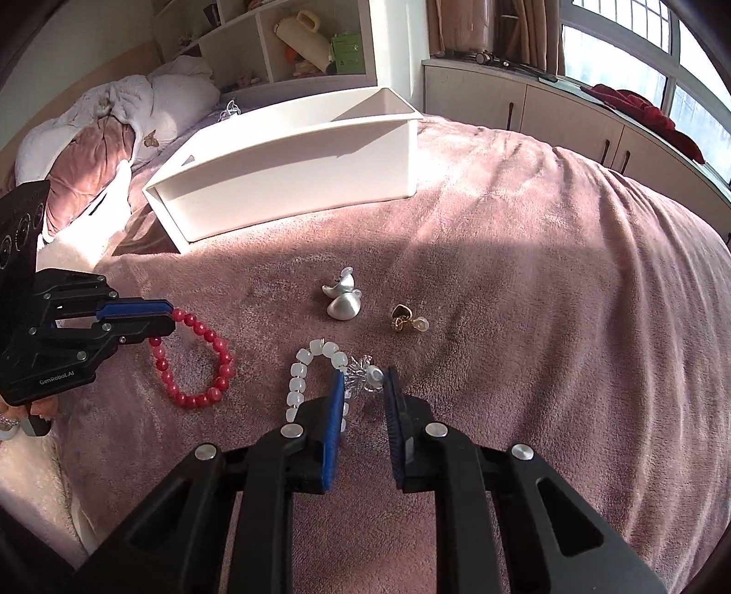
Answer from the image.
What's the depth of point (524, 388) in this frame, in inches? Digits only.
6

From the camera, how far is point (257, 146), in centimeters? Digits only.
22

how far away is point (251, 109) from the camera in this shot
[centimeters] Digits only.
69

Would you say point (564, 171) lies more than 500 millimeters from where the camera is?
no

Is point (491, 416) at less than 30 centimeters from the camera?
yes

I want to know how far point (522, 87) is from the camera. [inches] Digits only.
24

